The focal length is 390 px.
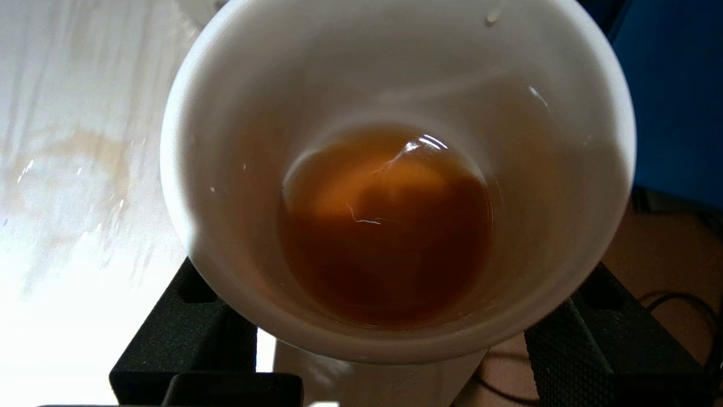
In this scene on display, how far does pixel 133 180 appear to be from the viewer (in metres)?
0.182

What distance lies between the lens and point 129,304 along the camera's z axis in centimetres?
17.7

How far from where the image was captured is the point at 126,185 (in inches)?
7.15

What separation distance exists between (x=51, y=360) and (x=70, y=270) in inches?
1.57

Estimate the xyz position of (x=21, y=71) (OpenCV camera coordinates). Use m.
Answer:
(-0.164, -0.063, 0.184)

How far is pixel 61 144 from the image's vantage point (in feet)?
0.591

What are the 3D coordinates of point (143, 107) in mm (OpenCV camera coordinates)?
(-105, -46, 185)

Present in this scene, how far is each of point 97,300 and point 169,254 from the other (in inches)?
1.49

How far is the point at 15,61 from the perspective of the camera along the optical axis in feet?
0.607

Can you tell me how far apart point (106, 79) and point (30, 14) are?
52 millimetres

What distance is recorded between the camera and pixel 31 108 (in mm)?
182

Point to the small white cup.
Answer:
(230,81)

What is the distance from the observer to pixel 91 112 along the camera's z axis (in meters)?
0.182

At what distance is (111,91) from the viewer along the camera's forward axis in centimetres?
18.4

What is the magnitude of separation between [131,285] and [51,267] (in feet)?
0.125
